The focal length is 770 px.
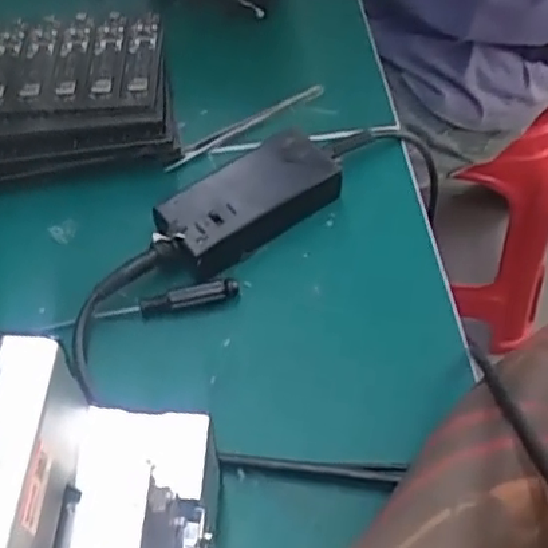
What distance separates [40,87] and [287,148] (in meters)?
0.174

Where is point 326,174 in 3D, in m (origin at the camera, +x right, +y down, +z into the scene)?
(0.033, -0.064, 0.494)

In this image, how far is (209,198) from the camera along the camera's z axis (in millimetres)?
476

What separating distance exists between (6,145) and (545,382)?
0.364 metres

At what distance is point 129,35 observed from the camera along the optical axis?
54.1 centimetres

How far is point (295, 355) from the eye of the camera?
46.4 centimetres

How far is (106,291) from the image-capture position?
462mm

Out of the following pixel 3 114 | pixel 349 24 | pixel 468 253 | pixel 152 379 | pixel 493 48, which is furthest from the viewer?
pixel 468 253

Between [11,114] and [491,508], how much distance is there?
380mm

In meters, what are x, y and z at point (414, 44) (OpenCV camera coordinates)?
(0.145, -0.237, 0.794)

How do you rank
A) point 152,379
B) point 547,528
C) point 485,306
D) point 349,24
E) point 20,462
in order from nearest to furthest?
point 20,462 → point 547,528 → point 152,379 → point 349,24 → point 485,306

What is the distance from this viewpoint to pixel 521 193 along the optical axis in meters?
0.986

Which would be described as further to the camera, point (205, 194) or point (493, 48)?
point (493, 48)

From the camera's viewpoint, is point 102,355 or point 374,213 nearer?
point 102,355

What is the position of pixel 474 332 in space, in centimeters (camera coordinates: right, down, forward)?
(30.4, 8.8, 119.3)

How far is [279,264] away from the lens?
0.487 meters

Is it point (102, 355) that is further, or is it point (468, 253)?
point (468, 253)

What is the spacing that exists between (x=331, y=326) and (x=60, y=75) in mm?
251

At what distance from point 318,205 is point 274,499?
18.7 cm

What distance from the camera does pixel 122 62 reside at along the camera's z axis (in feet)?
1.719

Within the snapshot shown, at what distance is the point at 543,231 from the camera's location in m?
1.064

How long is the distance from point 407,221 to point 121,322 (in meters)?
0.199

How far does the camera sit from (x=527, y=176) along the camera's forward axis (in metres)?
0.965
